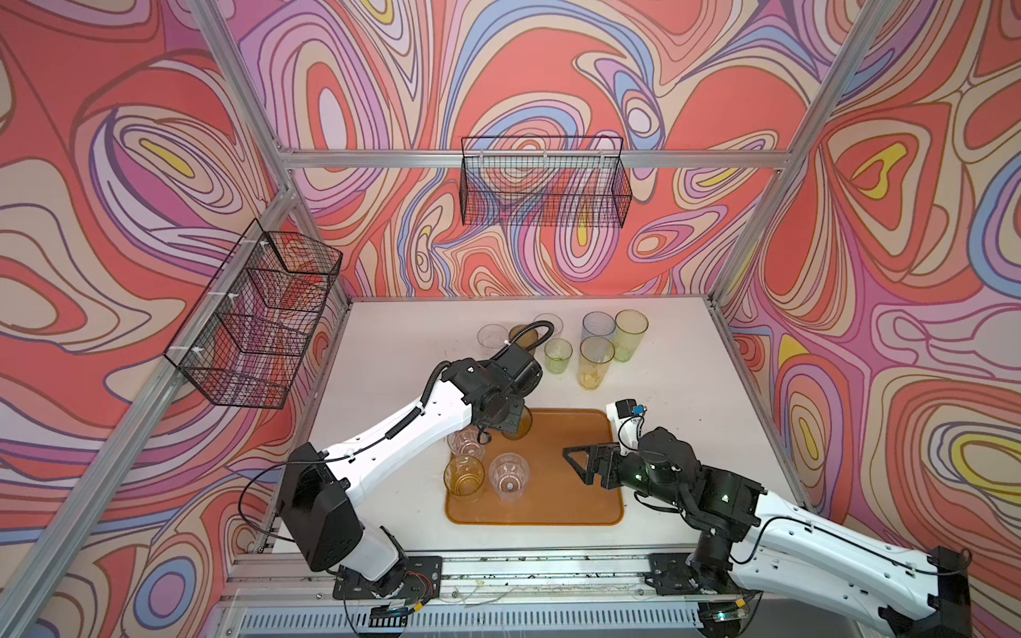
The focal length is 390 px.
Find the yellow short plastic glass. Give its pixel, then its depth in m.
(463, 477), 0.872 m
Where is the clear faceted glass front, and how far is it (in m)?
(509, 472), 0.861 m
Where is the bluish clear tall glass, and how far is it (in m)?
(596, 322), 1.017 m
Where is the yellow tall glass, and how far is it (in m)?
(595, 361), 0.909 m
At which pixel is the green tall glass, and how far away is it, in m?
(631, 325), 0.988 m
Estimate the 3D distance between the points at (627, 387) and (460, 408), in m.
0.636
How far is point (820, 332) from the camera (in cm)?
84.8
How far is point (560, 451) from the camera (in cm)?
70.1
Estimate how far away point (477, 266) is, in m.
1.187
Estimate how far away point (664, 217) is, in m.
1.074
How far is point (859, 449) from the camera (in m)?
0.753
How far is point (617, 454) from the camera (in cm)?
64.2
